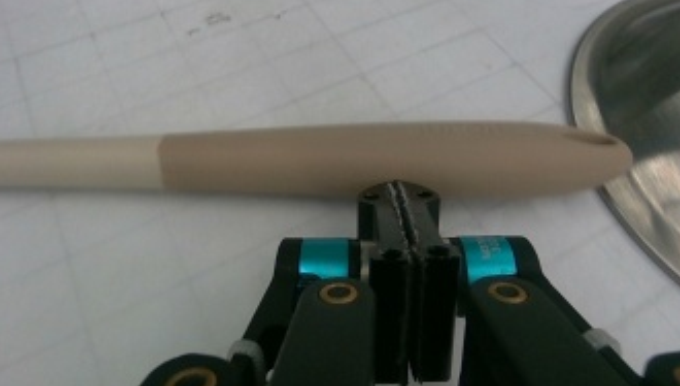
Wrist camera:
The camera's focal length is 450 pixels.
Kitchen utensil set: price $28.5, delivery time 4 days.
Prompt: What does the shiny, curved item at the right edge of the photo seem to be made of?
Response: Metal

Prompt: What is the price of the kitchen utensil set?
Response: $28.5

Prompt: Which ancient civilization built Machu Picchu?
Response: The Inca

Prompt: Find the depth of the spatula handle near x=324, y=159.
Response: 10.2 cm

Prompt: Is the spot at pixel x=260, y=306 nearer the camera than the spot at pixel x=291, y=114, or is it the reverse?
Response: The spot at pixel x=260, y=306

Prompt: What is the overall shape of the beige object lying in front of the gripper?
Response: Long and rounded, like a rod

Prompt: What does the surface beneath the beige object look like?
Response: It is a whitish surface marked with faint grid lines.

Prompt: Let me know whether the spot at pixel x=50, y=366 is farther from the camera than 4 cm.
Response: Yes

